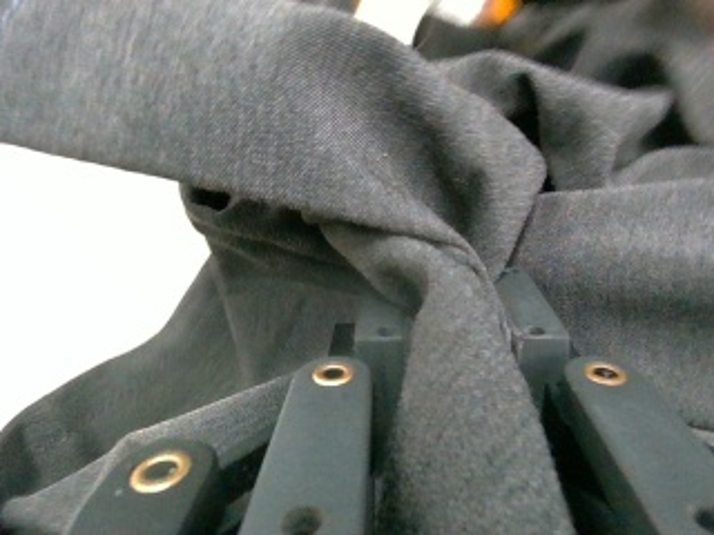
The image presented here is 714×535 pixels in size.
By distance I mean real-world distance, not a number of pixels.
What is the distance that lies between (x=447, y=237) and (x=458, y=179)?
1.6cm

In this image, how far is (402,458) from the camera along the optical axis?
0.064 meters

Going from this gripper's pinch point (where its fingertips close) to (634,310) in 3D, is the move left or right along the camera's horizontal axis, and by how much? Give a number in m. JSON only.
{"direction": "right", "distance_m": 0.036}

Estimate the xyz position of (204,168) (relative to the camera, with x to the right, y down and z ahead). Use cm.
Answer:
(-2.7, -1.7, 8.7)

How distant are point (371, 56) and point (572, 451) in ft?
0.241

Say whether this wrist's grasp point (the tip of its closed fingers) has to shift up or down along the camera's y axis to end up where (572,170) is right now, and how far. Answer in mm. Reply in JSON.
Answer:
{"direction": "up", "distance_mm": 32}

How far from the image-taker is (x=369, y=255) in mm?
90

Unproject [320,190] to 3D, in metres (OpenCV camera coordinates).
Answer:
(-0.006, -0.013, 0.086)

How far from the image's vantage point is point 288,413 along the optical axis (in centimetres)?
6.6

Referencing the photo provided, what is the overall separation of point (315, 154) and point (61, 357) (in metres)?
0.131

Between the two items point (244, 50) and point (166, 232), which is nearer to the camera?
point (244, 50)

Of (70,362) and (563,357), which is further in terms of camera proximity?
(70,362)

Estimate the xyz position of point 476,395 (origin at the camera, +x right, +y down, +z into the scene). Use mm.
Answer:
(16, 17, 63)

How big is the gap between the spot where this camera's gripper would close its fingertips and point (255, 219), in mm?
47

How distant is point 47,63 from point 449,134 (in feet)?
0.251

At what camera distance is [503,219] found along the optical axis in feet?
0.308

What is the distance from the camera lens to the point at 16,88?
96mm

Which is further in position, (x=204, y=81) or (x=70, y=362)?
(x=70, y=362)

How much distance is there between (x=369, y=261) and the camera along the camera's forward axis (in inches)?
3.56

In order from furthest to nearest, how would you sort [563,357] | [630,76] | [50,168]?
[50,168]
[630,76]
[563,357]

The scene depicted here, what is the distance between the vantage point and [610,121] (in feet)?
0.357

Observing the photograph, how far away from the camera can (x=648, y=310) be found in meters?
0.090

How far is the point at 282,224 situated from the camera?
11.6 centimetres

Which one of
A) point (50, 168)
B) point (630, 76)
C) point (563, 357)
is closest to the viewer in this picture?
point (563, 357)

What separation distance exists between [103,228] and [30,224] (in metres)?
0.025

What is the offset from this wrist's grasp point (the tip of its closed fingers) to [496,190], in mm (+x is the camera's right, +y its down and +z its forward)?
(9, -23, -20)

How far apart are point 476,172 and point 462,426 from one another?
2.01 inches
